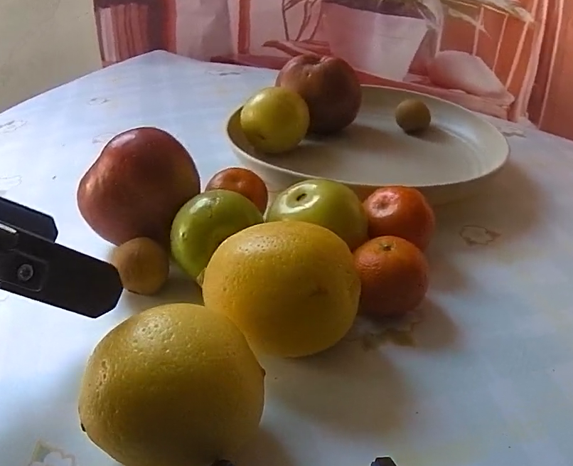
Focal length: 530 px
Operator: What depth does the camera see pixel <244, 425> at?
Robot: Somewhere near 15.9 cm.
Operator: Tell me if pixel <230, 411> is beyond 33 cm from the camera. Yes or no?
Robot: No.
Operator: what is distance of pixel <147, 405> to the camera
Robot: Roughly 14.6 cm.
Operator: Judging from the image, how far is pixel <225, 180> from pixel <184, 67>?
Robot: That's roughly 37.9 cm.
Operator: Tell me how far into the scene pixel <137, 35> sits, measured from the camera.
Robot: About 81.4 cm.
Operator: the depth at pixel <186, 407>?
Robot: Pixel <186, 407> sits about 14.8 cm away.
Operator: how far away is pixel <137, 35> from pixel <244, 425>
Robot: Roughly 79.7 cm.
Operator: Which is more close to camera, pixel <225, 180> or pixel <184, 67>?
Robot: Pretty sure it's pixel <225, 180>.
